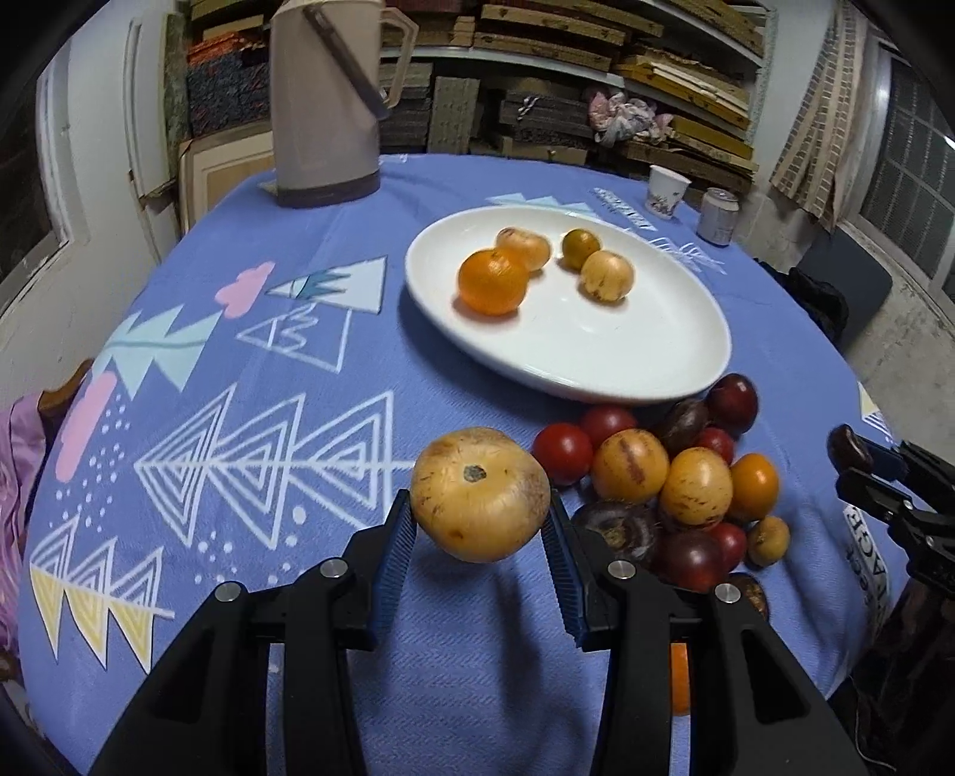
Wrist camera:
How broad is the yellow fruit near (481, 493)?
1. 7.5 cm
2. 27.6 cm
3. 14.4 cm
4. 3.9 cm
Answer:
4.
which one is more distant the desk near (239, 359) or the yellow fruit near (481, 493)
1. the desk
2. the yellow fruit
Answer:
1.
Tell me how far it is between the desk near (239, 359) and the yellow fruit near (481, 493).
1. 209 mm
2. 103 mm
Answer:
1.
